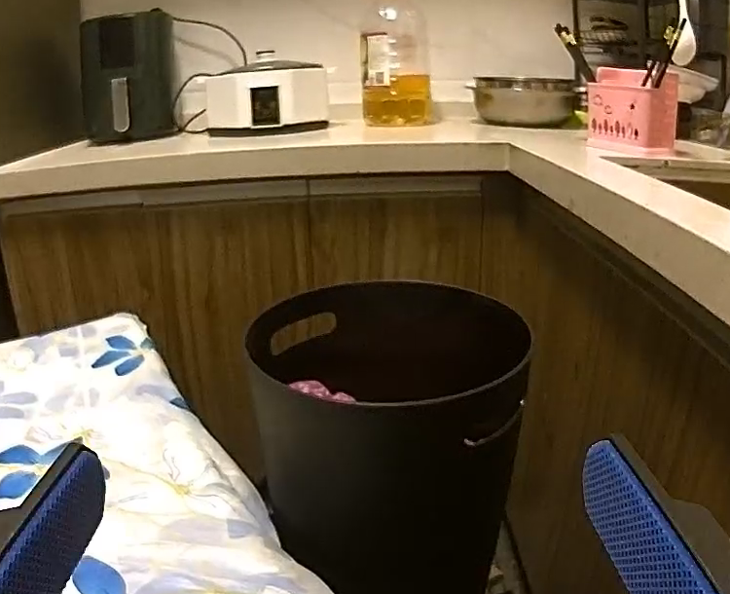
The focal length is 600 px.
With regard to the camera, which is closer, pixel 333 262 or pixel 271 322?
pixel 271 322

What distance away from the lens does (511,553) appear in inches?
41.36

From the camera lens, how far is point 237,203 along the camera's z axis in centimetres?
96.9

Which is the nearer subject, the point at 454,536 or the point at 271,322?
the point at 454,536

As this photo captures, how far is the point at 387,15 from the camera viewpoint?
116.8 centimetres

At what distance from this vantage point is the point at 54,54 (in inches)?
46.75

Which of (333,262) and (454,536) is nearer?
(454,536)

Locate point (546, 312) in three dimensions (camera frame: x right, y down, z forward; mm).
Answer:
(270, 23, 853)

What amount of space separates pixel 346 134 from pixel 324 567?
842 millimetres

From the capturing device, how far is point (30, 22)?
3.486 feet

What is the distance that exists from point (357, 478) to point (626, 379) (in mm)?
339

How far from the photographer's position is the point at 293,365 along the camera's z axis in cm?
53.0

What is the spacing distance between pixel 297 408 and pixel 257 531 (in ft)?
0.29

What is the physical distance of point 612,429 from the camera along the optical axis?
605 mm

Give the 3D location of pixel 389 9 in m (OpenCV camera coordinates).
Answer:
(0.057, -0.616, 1.165)

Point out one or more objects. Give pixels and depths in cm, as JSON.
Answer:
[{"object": "black bin", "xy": [391, 434], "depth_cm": 35.6}]

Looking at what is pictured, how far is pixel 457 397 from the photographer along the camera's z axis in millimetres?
355

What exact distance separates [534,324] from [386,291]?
44.1 cm
